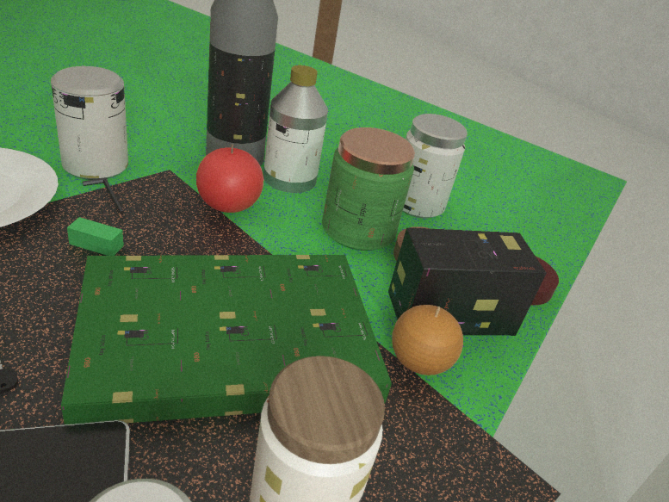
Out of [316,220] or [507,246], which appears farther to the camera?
[316,220]

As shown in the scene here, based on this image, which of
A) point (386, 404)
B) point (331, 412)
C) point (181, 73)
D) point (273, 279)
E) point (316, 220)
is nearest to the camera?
point (331, 412)

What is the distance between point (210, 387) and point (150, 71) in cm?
67.6

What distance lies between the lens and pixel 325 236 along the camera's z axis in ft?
2.185

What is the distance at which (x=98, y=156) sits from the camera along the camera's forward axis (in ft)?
2.165

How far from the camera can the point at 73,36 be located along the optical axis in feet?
3.341

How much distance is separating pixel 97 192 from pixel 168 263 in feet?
0.585

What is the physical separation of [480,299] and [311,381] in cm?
27.5

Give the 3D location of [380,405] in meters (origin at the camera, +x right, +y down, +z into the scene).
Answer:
(0.024, 0.081, 0.305)

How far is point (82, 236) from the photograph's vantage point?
573mm

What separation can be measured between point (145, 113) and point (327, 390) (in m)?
0.648

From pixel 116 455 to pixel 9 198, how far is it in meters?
0.350

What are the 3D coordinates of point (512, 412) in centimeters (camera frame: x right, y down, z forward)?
(45.0, 40.9, 147.8)

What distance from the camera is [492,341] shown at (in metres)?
0.571

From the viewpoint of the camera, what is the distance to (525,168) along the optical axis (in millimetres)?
893

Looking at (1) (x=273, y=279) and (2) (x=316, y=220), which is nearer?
(1) (x=273, y=279)

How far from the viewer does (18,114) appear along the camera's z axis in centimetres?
77.4

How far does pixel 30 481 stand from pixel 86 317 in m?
0.136

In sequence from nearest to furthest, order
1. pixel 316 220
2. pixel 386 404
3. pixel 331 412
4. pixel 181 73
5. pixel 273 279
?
pixel 331 412, pixel 386 404, pixel 273 279, pixel 316 220, pixel 181 73

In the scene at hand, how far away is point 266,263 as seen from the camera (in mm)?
569

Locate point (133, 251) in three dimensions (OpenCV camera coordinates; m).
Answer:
(-0.202, 0.000, 0.591)

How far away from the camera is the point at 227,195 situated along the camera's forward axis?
0.631m
